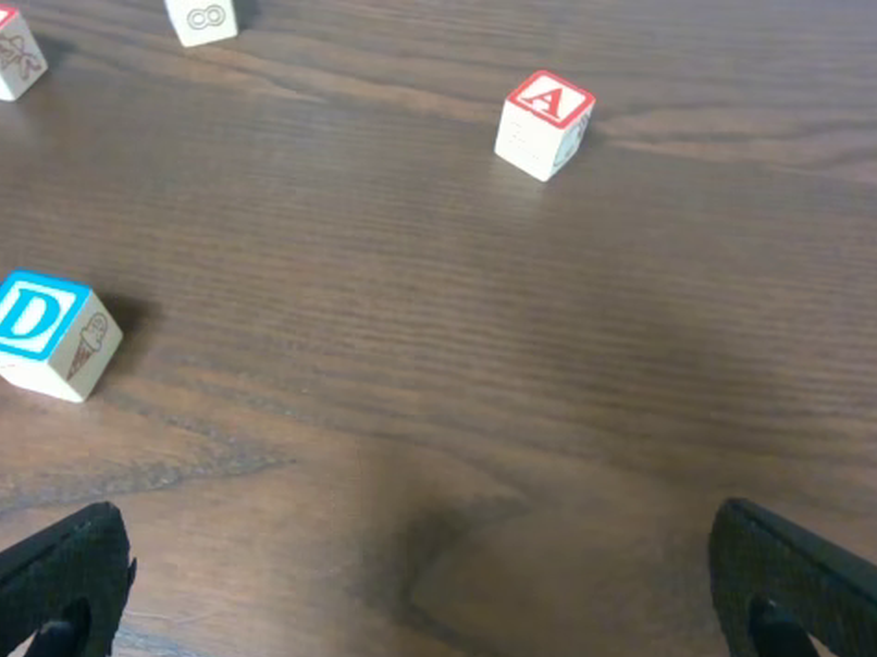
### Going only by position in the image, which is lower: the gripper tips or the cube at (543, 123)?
The gripper tips

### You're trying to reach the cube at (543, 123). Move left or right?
Right

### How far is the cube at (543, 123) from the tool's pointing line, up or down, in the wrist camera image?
Up 4.6 cm

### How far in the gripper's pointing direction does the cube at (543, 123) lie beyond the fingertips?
19.6 cm

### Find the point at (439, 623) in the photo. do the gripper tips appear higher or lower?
Higher

